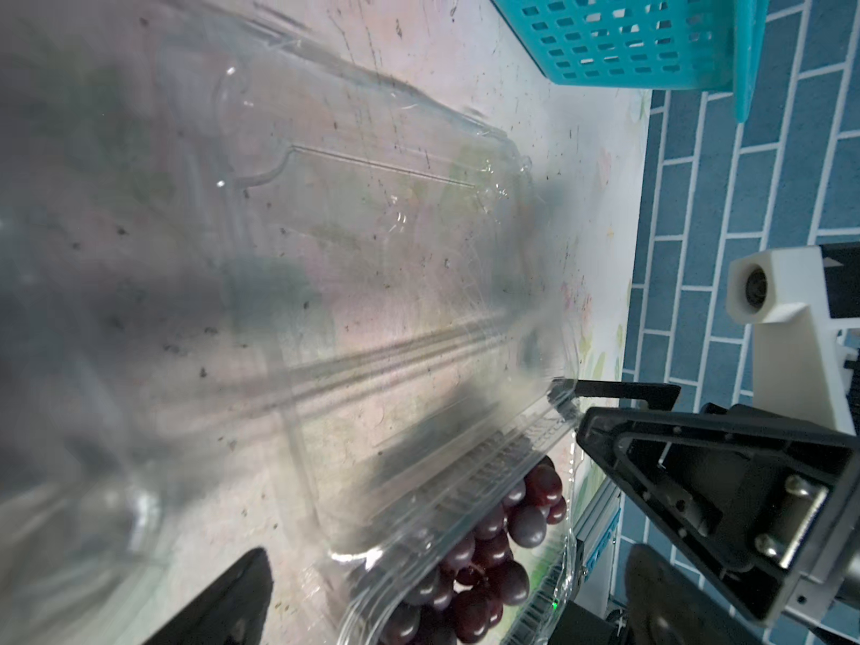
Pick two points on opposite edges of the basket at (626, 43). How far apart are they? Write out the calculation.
Real span ≈ 10.5 cm
Edges: (534, 60), (758, 60)
Apparent span = 758 - 534 = 224 px
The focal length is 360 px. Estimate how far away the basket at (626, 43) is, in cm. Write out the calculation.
Depth = focal length * real span / apparent span = 360 * 10.5 / 224 = 16.9 cm
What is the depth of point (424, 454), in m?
0.19
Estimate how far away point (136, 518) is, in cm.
9.7
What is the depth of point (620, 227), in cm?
40.9
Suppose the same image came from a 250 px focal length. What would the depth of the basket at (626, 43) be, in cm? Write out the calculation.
Depth = focal length * real span / apparent span = 250 * 10.5 / 224 = 11.7 cm
